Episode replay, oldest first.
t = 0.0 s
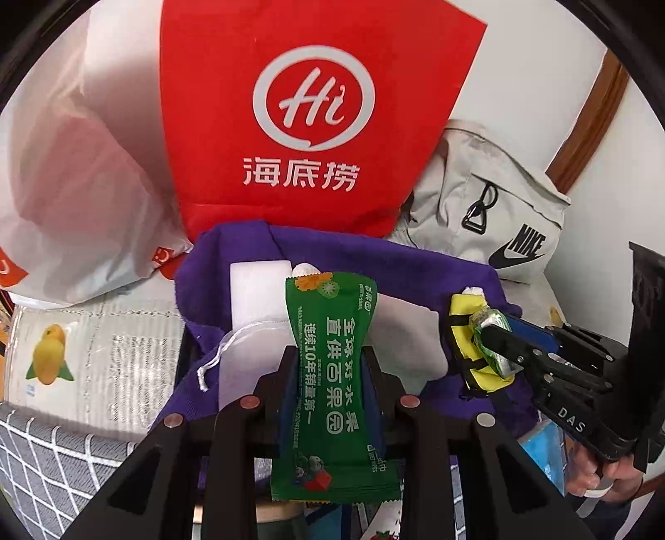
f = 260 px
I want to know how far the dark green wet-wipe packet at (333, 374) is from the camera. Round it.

approximately 11 centimeters

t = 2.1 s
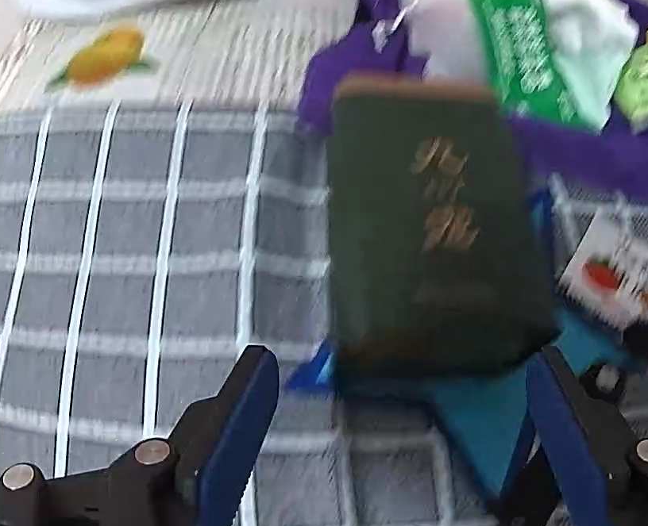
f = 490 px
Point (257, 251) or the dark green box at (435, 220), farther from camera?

point (257, 251)

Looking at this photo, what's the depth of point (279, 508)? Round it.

approximately 17 centimeters

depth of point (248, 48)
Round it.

approximately 31 centimeters

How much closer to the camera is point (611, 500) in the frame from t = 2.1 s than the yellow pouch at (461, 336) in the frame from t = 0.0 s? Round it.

15 centimeters

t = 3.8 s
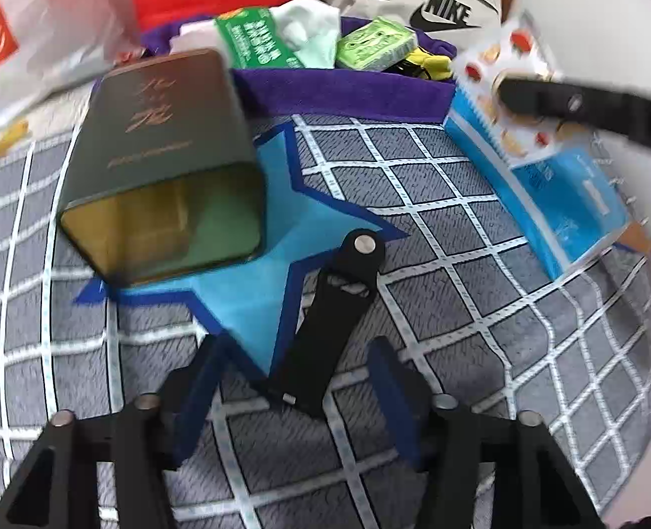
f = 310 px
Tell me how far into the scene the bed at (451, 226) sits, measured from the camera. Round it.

approximately 18 centimeters

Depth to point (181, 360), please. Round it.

approximately 11 centimeters

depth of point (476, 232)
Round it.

approximately 18 centimeters

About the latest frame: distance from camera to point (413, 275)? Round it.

approximately 15 centimeters

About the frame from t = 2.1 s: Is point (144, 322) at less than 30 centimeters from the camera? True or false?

true

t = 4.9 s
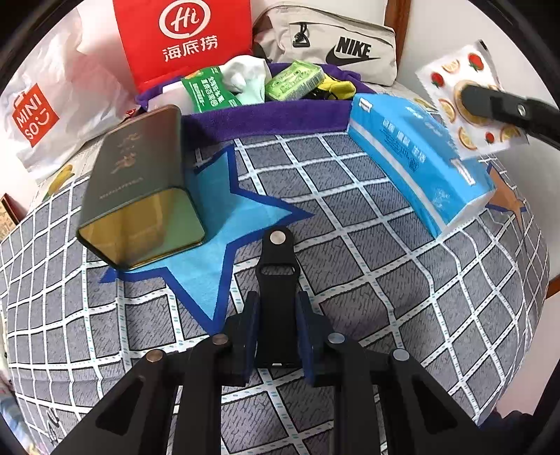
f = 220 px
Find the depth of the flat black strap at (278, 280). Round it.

approximately 13 centimeters

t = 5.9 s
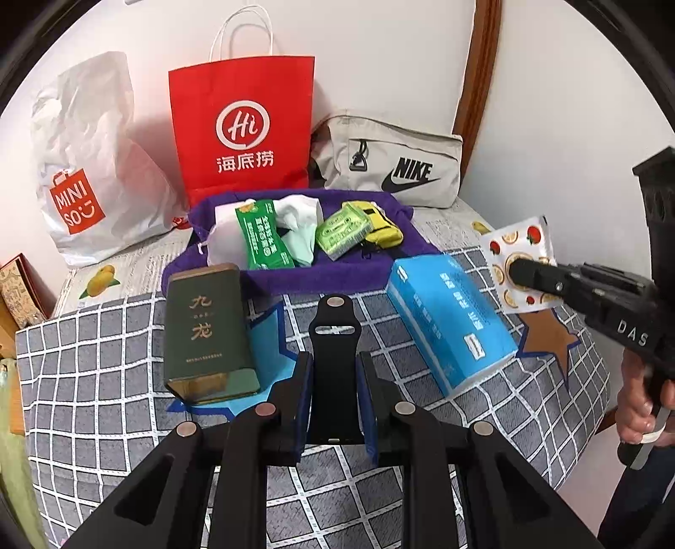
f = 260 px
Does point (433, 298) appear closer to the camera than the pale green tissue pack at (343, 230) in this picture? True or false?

true

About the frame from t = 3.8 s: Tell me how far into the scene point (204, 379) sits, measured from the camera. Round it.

approximately 9 centimeters

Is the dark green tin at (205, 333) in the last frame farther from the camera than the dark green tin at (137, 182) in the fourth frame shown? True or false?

true

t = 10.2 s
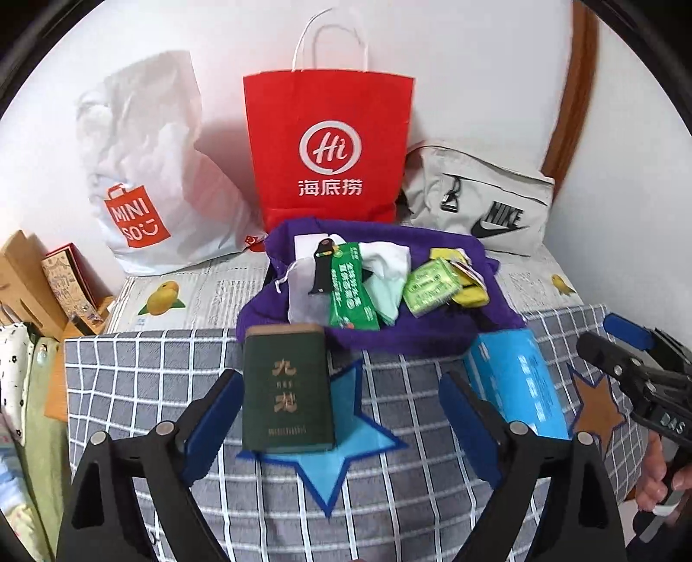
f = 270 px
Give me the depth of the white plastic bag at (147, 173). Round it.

approximately 22 centimeters

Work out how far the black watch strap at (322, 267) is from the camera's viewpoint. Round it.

approximately 33 centimeters

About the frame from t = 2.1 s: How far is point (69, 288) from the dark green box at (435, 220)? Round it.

approximately 17 centimeters

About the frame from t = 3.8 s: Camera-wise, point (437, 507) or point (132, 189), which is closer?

point (437, 507)

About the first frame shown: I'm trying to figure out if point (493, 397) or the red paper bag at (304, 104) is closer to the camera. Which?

the red paper bag at (304, 104)

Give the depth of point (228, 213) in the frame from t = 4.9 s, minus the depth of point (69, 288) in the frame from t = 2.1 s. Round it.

-6 centimeters

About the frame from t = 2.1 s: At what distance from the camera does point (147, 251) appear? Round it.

approximately 22 centimeters

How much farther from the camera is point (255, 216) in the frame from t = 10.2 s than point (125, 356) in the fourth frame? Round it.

33 centimeters

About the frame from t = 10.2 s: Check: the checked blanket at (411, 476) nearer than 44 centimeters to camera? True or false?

true

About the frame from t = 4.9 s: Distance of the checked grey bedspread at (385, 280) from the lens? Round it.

approximately 13 centimeters

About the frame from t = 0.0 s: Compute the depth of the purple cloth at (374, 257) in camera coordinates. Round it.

approximately 26 centimeters

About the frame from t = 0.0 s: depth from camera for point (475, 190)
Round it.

approximately 24 centimeters

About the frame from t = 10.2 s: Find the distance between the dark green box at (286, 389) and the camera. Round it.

approximately 22 centimeters

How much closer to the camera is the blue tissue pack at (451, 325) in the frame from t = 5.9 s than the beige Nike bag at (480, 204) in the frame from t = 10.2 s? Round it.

16 centimeters

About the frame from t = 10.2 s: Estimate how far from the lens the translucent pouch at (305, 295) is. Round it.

approximately 31 centimeters

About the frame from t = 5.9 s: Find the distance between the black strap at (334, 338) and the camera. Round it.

approximately 13 centimeters

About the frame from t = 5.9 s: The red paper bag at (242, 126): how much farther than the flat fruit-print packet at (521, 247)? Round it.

approximately 19 centimeters

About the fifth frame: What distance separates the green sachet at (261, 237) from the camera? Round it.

approximately 32 centimeters

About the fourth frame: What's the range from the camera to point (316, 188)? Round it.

approximately 17 centimeters

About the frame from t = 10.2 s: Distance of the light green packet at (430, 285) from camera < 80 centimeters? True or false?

true

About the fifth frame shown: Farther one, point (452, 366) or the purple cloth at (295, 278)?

the purple cloth at (295, 278)

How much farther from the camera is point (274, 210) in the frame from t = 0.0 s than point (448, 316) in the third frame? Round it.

8 centimeters

